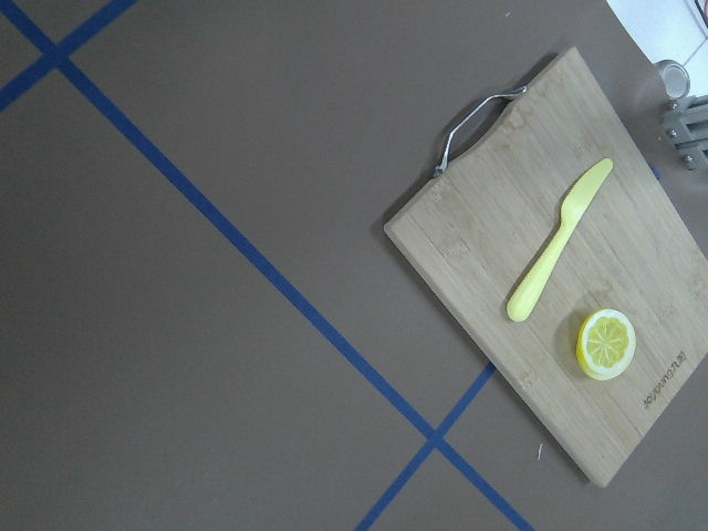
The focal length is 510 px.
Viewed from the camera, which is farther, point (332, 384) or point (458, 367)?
point (458, 367)

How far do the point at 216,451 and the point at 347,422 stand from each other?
0.103m

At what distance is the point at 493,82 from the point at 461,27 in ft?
0.174

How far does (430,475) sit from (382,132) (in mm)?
290

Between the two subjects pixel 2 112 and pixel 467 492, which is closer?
pixel 2 112

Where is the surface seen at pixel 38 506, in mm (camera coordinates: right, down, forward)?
(-212, 159, 343)

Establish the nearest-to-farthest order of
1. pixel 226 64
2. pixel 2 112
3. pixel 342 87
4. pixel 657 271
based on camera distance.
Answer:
1. pixel 2 112
2. pixel 226 64
3. pixel 342 87
4. pixel 657 271

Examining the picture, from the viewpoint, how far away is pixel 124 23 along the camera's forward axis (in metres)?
0.345

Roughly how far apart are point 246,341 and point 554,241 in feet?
0.899

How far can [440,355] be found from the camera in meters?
0.438

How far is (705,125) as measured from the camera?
0.478 m

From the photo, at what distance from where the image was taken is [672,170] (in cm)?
51.3

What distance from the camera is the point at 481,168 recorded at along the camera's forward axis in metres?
0.426

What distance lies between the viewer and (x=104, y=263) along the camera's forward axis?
349 mm

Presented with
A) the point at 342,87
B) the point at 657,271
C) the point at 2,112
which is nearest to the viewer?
the point at 2,112

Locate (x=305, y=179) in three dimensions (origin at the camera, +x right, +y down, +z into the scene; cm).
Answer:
(-3.7, -6.8, 39.2)

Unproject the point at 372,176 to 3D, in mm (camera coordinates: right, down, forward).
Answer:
(14, -73, 409)

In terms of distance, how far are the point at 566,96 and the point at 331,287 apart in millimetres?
267

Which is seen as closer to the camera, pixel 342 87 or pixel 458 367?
pixel 342 87

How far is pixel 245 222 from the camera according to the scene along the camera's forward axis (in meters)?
0.378

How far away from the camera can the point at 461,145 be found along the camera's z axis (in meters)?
0.433

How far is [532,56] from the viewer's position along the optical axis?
1.490ft

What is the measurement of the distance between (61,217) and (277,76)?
0.179m
